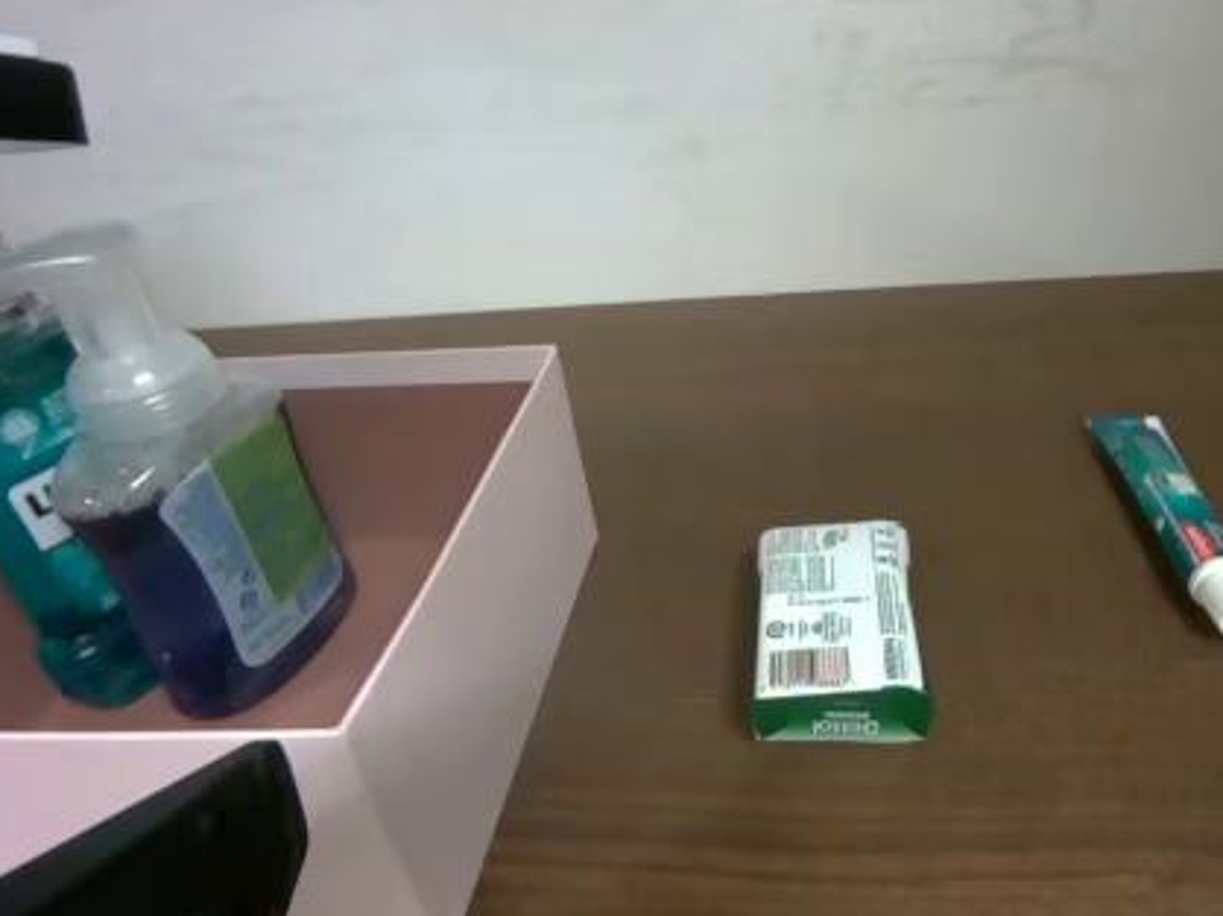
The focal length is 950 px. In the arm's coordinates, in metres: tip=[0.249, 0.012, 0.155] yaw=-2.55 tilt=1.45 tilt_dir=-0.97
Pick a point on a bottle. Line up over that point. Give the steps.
Bottle: at (182, 493)
Spot straight below the gripper: below the picture
Gap right in the picture ~ -0.191 m
Gap up in the picture ~ 0.185 m
Picture right, in the arm's axes = (cos(yaw), sin(yaw)) = (cos(-2.55), sin(-2.55)) = (-0.830, -0.558)
Picture up, in the arm's axes = (-sin(yaw), cos(yaw)) = (0.558, -0.830)
Move = gap right * picture right + gap up * picture up = -0.191 * (-0.830, -0.558) + 0.185 * (0.558, -0.830) = (0.262, -0.047) m
Target = tip + move = (0.249, 0.012) + (0.262, -0.047) = (0.511, -0.035) m
Length of the move = sqrt(0.262**2 + (-0.047)**2) = 0.266 m
Lined up before moving (within 0.02 m)? 0.266 >= 0.02, so no
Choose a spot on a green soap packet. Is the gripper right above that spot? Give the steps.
Green soap packet: at (838, 692)
Spot straight below the gripper: below the picture
Gap right in the picture ~ 0.013 m
Gap up in the picture ~ 0.145 m
Picture right, in the arm's axes = (cos(yaw), sin(yaw)) = (cos(-2.55), sin(-2.55)) = (-0.830, -0.558)
Picture up, in the arm's axes = (-sin(yaw), cos(yaw)) = (0.558, -0.830)
Move = gap right * picture right + gap up * picture up = 0.013 * (-0.830, -0.558) + 0.145 * (0.558, -0.830) = (0.070, -0.128) m
Target = tip + move = (0.249, 0.012) + (0.070, -0.128) = (0.319, -0.116) m
Length of the move = sqrt(0.070**2 + (-0.128)**2) = 0.146 m
Lined up (within 0.02 m)? 0.146 >= 0.02, so no
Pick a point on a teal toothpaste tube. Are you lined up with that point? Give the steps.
Teal toothpaste tube: at (1177, 510)
Spot straight below the gripper: below the picture
Gap right in the picture ~ 0.149 m
Gap up in the picture ~ 0.236 m
Picture right, in the arm's axes = (cos(yaw), sin(yaw)) = (cos(-2.55), sin(-2.55)) = (-0.830, -0.558)
Picture up, in the arm's axes = (-sin(yaw), cos(yaw)) = (0.558, -0.830)
Move = gap right * picture right + gap up * picture up = 0.149 * (-0.830, -0.558) + 0.236 * (0.558, -0.830) = (0.008, -0.279) m
Target = tip + move = (0.249, 0.012) + (0.008, -0.279) = (0.257, -0.267) m
Length of the move = sqrt(0.008**2 + (-0.279)**2) = 0.279 m
Lined up (within 0.02 m)? 0.279 >= 0.02, so no
